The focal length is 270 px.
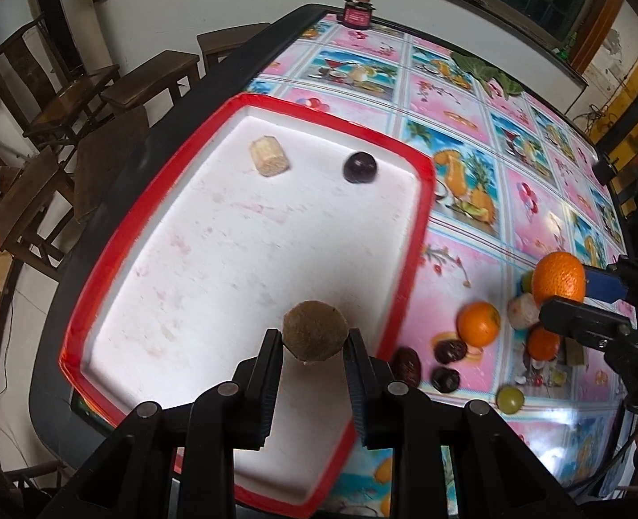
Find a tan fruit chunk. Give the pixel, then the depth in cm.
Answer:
[269, 157], 20.6 cm

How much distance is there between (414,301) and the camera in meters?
0.203

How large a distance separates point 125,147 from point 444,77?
30.65 inches

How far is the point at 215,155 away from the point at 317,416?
0.236m

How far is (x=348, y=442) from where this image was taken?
0.137m

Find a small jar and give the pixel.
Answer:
[358,14]

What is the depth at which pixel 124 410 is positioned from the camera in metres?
0.137

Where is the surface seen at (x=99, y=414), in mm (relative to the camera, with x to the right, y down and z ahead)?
(-169, 119, 134)

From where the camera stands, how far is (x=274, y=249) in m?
0.202

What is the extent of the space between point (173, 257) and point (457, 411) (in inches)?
8.02

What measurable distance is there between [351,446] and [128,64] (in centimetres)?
220.2

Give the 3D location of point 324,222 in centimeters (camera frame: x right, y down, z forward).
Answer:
(0.5, -3.0, 21.5)

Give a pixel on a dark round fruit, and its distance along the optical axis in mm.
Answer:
[359,168], 218 mm

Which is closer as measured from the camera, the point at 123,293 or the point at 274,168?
the point at 123,293

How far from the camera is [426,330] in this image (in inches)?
7.69

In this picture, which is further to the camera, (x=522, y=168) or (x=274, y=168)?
(x=522, y=168)

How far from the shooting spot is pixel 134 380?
0.151m

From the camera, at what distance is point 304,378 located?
17.0cm

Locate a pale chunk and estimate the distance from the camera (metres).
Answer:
[521,312], 0.193 metres

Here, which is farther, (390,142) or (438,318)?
(390,142)

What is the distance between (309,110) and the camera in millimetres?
233
